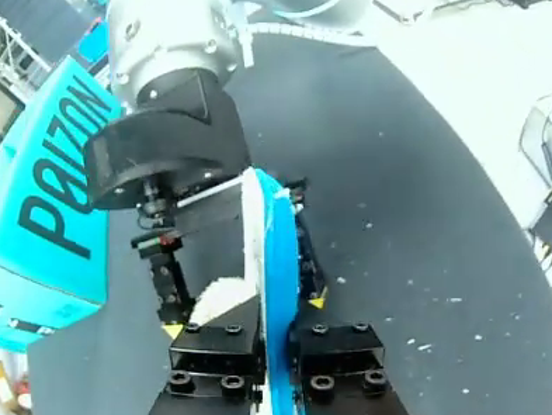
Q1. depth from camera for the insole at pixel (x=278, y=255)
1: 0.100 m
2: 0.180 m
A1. 1: 0.100 m

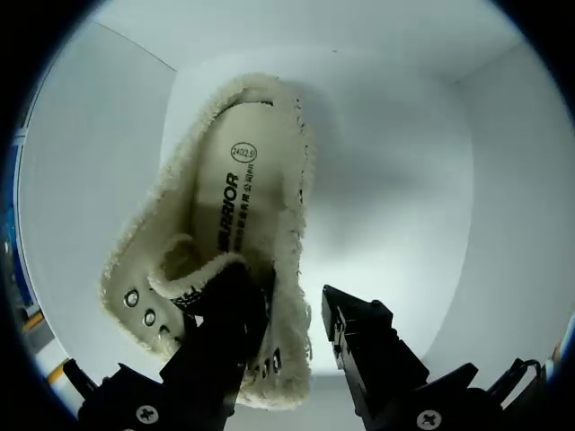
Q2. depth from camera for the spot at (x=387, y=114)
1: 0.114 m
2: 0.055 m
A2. 1: 0.114 m

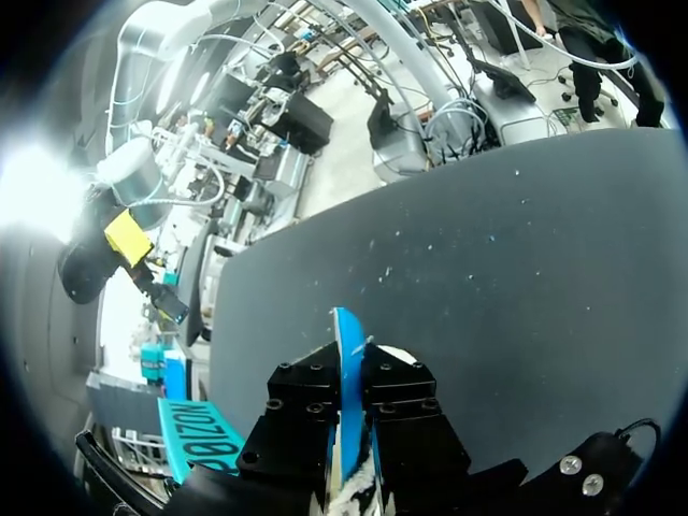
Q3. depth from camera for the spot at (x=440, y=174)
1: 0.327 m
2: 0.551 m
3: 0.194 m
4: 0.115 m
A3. 3: 0.194 m

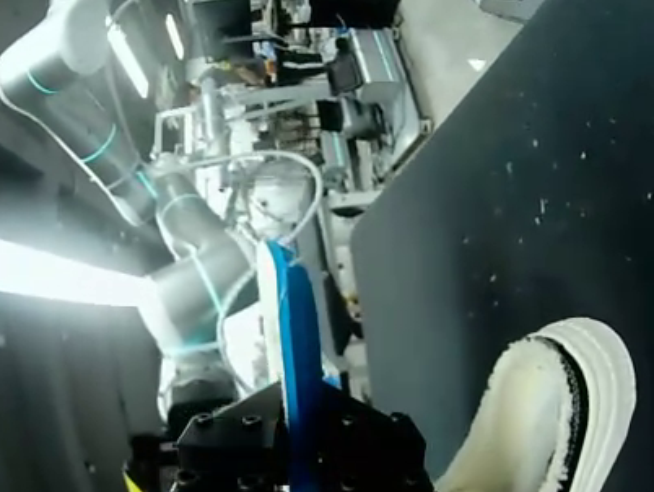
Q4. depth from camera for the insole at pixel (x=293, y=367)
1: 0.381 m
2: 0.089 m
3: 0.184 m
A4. 2: 0.089 m

